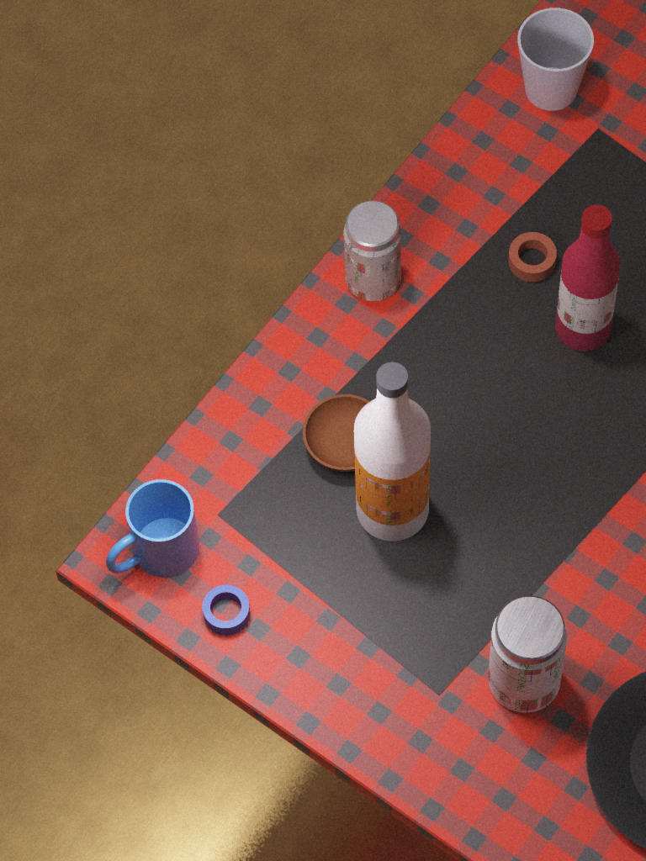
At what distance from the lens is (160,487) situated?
284.4cm

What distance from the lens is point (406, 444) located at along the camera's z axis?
2.719m

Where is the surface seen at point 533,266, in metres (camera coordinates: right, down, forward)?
(0.228, -0.178, 3.017)

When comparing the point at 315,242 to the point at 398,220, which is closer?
the point at 398,220

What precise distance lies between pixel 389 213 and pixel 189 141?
129.7 centimetres

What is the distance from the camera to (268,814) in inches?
146.28

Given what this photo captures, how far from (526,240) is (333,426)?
302 millimetres

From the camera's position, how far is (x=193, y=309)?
4057 mm

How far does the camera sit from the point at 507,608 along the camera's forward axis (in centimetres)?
270.8

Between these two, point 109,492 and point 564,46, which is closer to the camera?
point 564,46

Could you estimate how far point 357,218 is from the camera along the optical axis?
115.40 inches

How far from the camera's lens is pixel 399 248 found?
116.25 inches

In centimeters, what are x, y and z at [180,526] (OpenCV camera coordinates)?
(-14.9, 10.1, 290.8)

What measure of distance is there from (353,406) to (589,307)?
0.886 ft

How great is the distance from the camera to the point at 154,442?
396.3cm

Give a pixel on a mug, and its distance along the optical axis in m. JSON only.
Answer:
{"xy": [158, 530], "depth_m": 2.907}

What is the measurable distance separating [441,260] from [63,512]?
1047mm

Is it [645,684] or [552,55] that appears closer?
[645,684]
